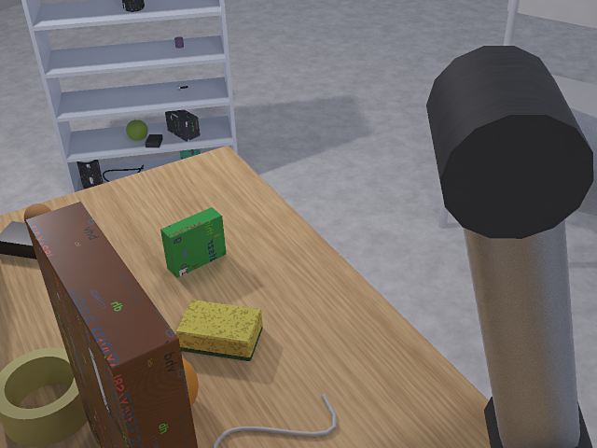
The vector from the box seen at [193, 242] to the spot at [203, 329] has a length of 16 centimeters.
In this image, the depth of the sponge seen at [220, 329] is roughly 88 centimeters.
The distance between the camera and the spot at [566, 268] comes out to 51 centimeters.
The box seen at [193, 242] is at a depth of 100 centimeters.
